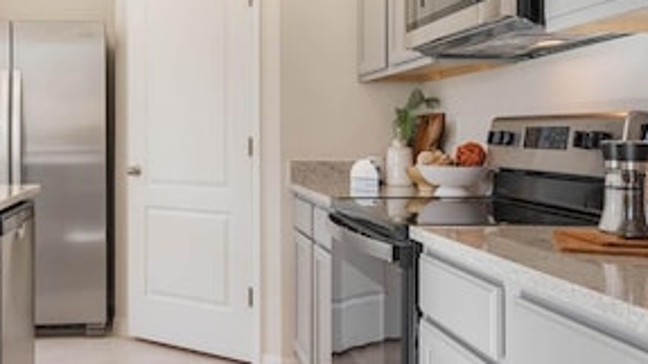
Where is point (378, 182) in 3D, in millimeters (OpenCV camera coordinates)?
(193, -2, 2801)

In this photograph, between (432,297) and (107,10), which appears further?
(107,10)

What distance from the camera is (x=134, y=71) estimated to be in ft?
12.0

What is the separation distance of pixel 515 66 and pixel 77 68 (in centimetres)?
232

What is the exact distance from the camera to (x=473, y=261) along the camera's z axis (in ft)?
4.75

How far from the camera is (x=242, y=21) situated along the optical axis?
3.38 m

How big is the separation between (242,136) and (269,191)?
0.30 meters

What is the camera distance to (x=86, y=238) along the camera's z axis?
12.5 ft

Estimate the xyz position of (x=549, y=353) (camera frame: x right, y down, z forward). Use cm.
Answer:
(35, 27, 123)

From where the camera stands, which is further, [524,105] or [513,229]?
[524,105]

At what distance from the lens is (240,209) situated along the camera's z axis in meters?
3.43

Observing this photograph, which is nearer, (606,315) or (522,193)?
(606,315)

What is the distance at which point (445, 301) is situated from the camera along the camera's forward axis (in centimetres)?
160

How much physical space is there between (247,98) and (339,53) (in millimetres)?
486

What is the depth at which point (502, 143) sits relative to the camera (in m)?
2.57

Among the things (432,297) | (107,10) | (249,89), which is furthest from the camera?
(107,10)

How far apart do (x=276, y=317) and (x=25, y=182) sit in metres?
1.63

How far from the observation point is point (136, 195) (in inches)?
146

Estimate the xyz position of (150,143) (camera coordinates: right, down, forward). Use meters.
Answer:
(-0.94, -0.21, 3.66)

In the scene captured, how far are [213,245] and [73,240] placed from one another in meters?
0.89

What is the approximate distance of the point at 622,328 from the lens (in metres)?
1.06

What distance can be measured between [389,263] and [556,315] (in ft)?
2.11

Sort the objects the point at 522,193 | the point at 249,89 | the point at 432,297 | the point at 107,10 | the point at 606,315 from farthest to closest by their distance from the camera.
1. the point at 107,10
2. the point at 249,89
3. the point at 522,193
4. the point at 432,297
5. the point at 606,315
